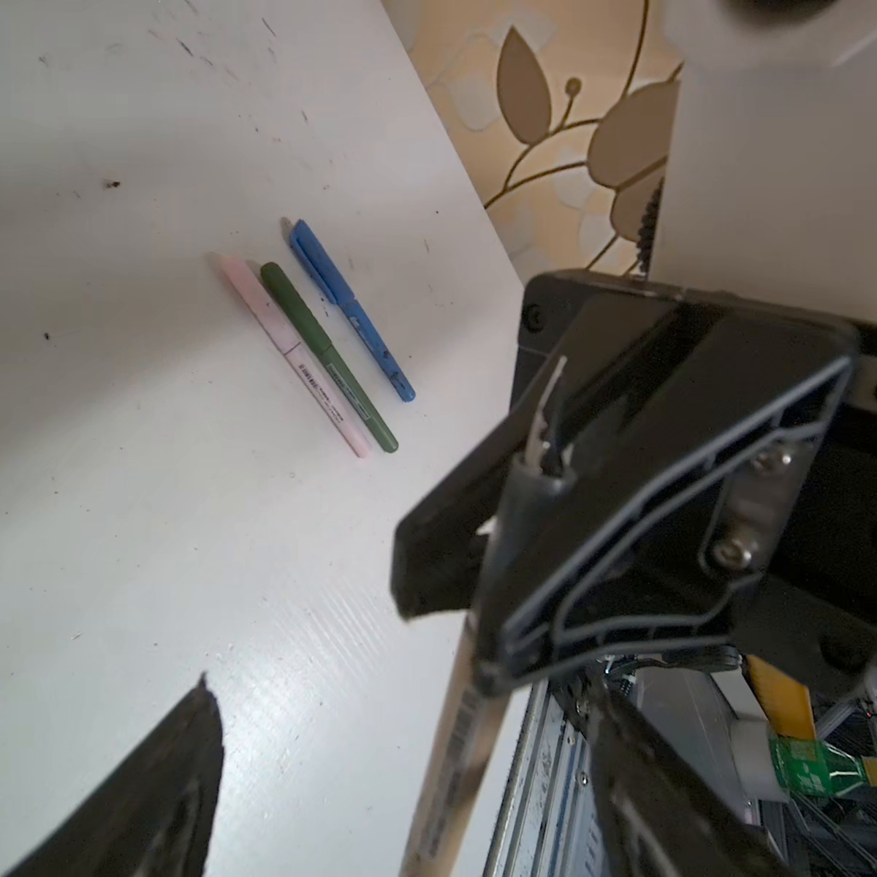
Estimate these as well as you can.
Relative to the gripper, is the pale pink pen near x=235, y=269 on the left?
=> yes
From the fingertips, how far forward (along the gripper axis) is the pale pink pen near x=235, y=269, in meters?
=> I'd say 0.237 m.
